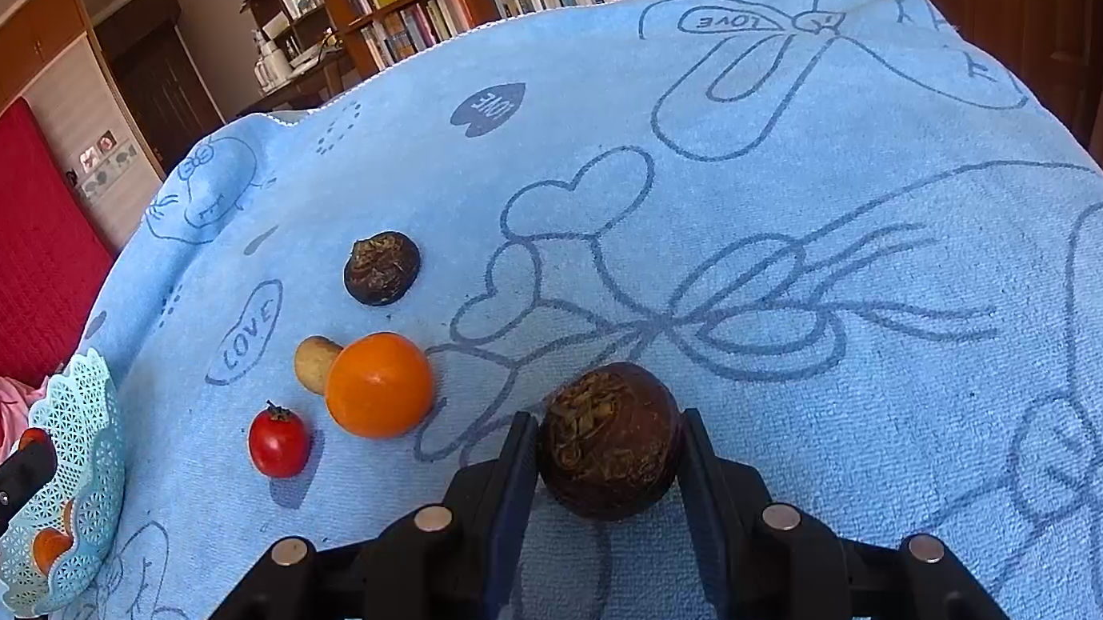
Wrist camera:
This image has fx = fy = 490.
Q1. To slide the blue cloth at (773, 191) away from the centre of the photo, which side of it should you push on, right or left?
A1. left

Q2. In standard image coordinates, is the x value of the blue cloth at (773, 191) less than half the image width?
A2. no

